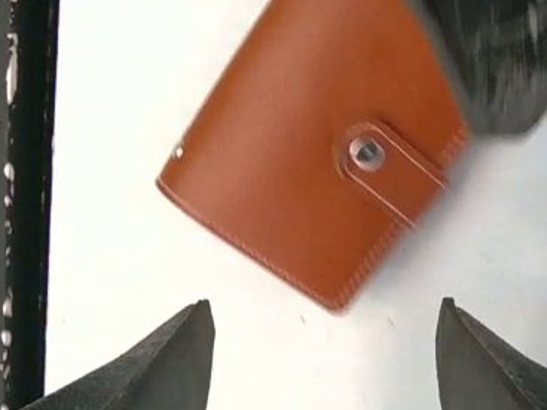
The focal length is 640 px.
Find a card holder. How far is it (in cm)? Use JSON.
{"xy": [326, 137], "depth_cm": 20.5}
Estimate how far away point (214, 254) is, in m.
0.241
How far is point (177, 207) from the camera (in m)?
0.237
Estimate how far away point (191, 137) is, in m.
0.215
